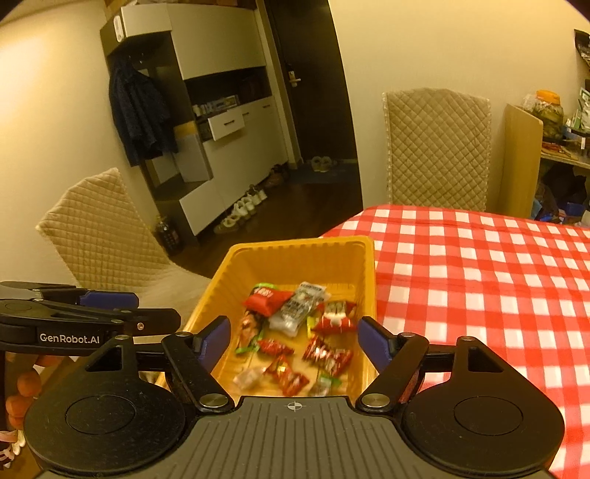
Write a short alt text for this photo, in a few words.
Gripper facing a yellow bin of wrapped snacks
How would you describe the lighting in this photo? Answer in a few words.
Warm, fairly dim indoor light
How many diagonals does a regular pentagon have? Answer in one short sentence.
A regular pentagon has five diagonals.
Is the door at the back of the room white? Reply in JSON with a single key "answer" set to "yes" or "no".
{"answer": "no"}
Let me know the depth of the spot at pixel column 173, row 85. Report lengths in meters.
1.71
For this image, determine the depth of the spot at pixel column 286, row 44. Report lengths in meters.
2.42
